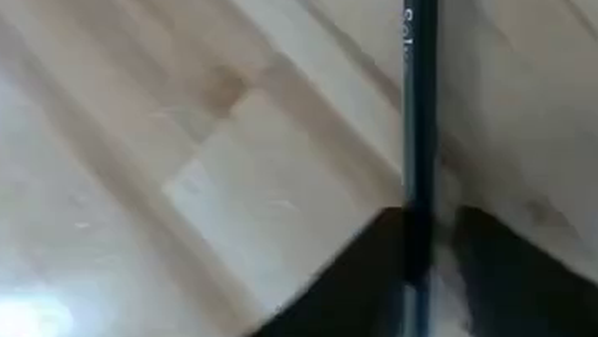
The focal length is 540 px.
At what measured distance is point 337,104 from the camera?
0.325 feet

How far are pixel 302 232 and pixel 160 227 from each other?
31 mm

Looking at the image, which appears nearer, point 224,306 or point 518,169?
point 518,169

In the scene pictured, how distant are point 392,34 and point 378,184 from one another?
0.027 m

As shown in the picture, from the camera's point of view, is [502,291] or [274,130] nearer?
[502,291]

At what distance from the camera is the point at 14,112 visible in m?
0.127

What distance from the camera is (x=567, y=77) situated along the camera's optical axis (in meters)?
0.083

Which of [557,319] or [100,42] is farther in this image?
[100,42]

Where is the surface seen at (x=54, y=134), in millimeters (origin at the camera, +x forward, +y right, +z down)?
(124, -51, -7)

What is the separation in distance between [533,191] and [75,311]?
0.339ft

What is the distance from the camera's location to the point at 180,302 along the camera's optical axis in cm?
12.1

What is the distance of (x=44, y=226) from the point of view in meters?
0.130

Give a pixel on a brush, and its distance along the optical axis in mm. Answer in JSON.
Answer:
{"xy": [420, 24], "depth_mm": 88}

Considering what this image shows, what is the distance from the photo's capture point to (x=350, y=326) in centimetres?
6.2

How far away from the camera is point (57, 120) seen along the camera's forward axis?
123 mm

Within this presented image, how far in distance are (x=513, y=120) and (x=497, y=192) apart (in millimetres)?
13

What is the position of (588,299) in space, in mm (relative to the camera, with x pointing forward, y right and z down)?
(64, 37, 17)

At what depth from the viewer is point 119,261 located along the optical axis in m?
0.125
